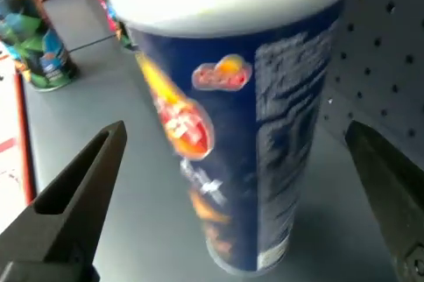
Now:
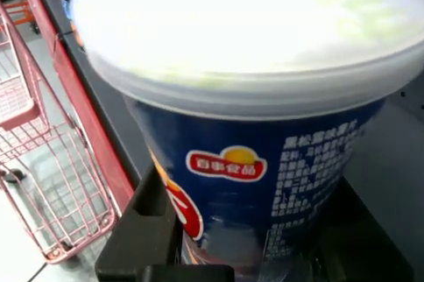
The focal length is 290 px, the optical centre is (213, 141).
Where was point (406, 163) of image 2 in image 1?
[325, 219]
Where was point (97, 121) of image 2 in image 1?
[24, 162]
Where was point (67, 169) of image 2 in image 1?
hidden
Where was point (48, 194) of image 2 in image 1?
hidden
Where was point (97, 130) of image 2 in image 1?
[22, 172]
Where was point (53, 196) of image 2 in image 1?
hidden
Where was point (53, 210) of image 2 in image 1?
hidden
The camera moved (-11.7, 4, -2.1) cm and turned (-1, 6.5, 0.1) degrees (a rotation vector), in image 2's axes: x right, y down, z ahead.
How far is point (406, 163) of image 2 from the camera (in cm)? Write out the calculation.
In image 1: (325, 219)
Lens distortion: small
With the camera's turn undone = (325, 219) rotated by (1, -6.5, -0.1) degrees = (288, 211)
Parallax in x = 288 - 406 = -118 px
Pixels from centre = 288 - 213 = 75 px
Depth = (focal length · move right - pixels from centre · move ahead) / parallax = (290 · (-11.7) - 75 · (-2.1)) / (-118) = (-3393 - (-157.5)) / (-118) = -3235.5 / (-118) = 27.4 cm
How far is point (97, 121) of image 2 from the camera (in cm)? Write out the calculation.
In image 1: (24, 162)
Lens distortion: small
With the camera's turn undone = (24, 162) rotated by (1, -6.5, -0.1) degrees = (-27, 159)
Parallax in x = -27 - 97 = -124 px
Pixels from centre = -27 - 213 = -240 px
Depth = (focal length · move right - pixels from centre · move ahead) / parallax = (290 · (-11.7) - (-240) · (-2.1)) / (-124) = (-3393 - 504) / (-124) = -3897 / (-124) = 31.4 cm
